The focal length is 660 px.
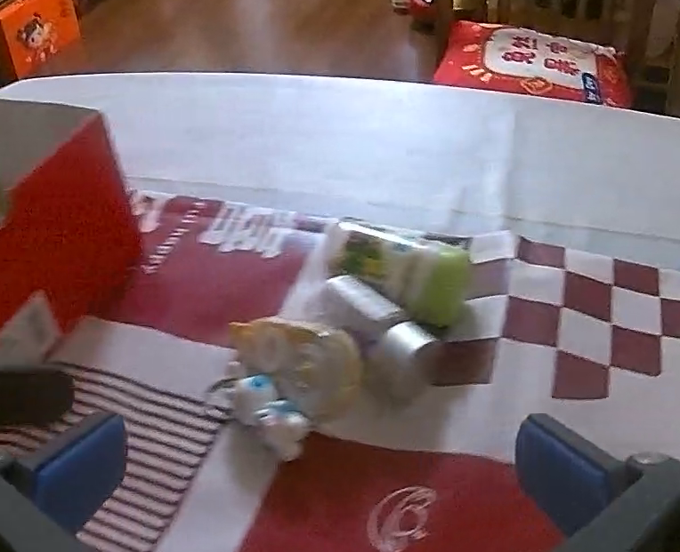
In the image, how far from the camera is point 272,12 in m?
2.797

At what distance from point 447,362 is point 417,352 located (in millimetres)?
42

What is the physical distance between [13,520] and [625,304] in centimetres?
37.8

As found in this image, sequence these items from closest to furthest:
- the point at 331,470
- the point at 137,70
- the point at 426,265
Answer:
1. the point at 331,470
2. the point at 426,265
3. the point at 137,70

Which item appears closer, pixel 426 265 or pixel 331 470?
pixel 331 470

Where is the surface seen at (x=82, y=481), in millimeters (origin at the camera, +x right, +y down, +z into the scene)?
(-45, 37, 108)

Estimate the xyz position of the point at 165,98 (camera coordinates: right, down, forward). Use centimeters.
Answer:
(-17.1, -17.6, 62.5)

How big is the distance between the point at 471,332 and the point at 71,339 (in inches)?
9.57

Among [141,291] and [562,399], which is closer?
[562,399]

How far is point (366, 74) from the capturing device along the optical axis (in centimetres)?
226.7

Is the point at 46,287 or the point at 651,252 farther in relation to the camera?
the point at 651,252

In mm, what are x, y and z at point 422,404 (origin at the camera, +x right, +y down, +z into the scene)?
(43, 67, 338)

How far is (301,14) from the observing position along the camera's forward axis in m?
2.754

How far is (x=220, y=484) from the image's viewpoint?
31.4 cm

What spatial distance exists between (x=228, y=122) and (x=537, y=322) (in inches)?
13.45

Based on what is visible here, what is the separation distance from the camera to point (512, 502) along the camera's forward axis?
289 millimetres

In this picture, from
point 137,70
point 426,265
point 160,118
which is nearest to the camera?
point 426,265

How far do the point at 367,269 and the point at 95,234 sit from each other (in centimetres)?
17.5

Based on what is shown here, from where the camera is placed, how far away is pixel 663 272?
400 mm

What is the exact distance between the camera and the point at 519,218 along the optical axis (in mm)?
453

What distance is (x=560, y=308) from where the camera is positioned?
1.221 ft

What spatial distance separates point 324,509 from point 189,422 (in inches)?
3.56

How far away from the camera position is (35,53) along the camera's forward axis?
252.7 cm
